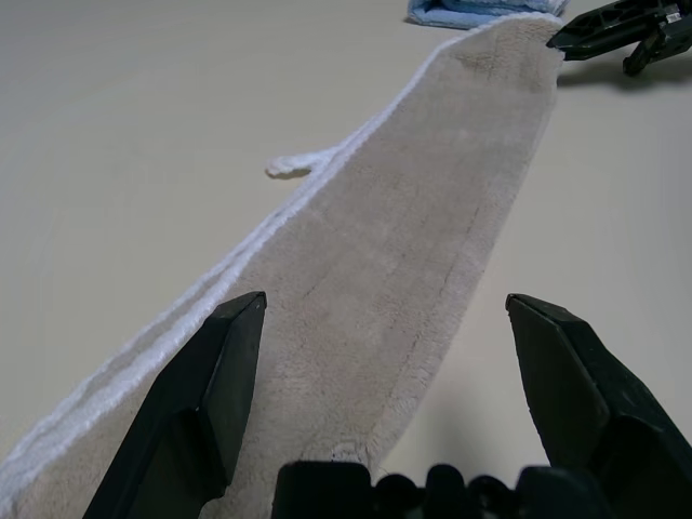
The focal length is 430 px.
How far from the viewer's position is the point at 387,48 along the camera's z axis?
45.7 cm

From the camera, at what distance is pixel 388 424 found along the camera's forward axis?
177mm

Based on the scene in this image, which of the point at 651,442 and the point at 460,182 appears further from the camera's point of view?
the point at 460,182

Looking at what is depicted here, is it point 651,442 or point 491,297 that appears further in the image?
point 491,297

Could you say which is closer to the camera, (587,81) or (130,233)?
(130,233)

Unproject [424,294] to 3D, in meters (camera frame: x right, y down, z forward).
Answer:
(0.041, 0.016, 0.221)

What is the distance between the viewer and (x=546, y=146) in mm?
316

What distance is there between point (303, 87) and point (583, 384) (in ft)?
1.237

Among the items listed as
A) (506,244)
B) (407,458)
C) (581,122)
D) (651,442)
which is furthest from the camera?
(581,122)

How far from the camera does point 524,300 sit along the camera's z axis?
0.116 metres

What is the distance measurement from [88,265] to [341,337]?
0.516 feet

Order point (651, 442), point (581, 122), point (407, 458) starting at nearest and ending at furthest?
1. point (651, 442)
2. point (407, 458)
3. point (581, 122)

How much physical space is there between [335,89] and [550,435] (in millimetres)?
362

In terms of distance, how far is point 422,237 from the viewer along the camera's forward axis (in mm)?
250

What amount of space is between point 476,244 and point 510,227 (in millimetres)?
28

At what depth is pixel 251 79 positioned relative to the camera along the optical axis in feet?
1.353

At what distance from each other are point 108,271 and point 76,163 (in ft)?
0.436

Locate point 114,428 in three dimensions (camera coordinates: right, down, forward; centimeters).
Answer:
(-9.7, 7.0, 17.9)

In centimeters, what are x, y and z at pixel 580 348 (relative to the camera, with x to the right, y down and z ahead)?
(4.8, 1.8, 8.8)

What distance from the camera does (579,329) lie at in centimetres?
9.4

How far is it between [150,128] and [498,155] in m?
0.278

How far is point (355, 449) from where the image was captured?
169 mm

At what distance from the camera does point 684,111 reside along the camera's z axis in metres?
0.350
